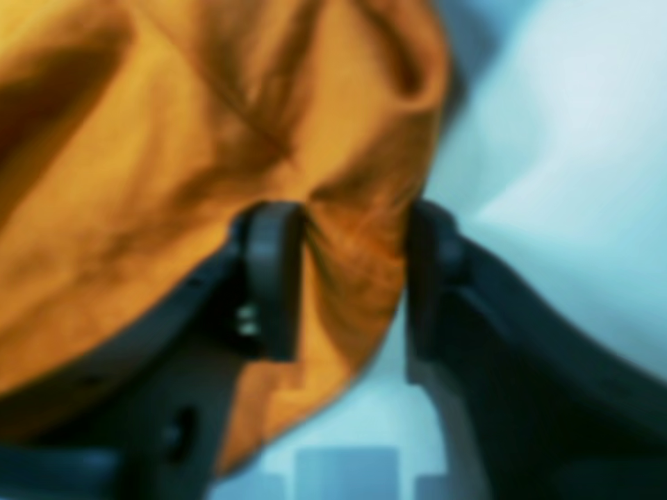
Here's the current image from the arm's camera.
Can you estimate how far the spot at pixel (333, 434) is from the spot at pixel (272, 463)? Answer in millimeters. Say it as you would aloud.
=> Twenty-eight millimetres.
What's the range from the camera to the spot at pixel (586, 211)? Answer in millimeters. Say it as you would aloud.
=> One hundred five millimetres.
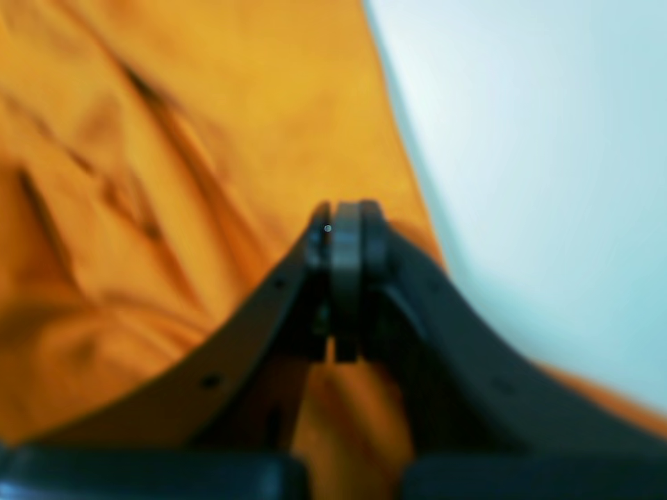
Can you estimate how far the spot at pixel (413, 301) is from the spot at pixel (416, 318)? Answer in millimeters. Say it as you would aloud.
=> Four millimetres.
What's the range from the camera to the spot at pixel (413, 301)? Answer in millimeters. Say it as you would aloud.
=> Seventy-eight millimetres.
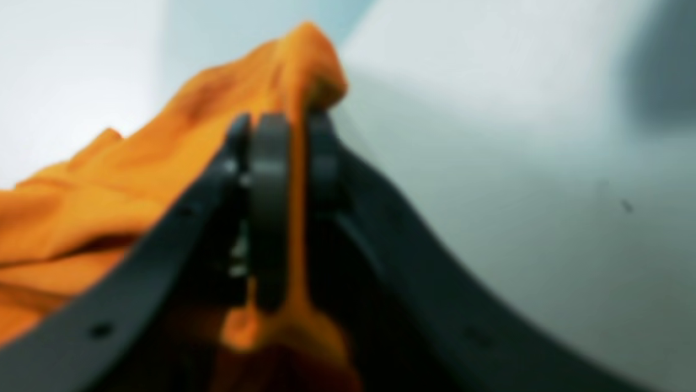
Can you estimate how far the spot at pixel (387, 102) is from the spot at pixel (363, 2)? Answer in millimeters. Say it as you would aloud.
=> Fifty millimetres.
What's the range from the camera to the spot at pixel (273, 191)? Answer in millimeters. Say it as you would aloud.
=> Eighty-nine millimetres.
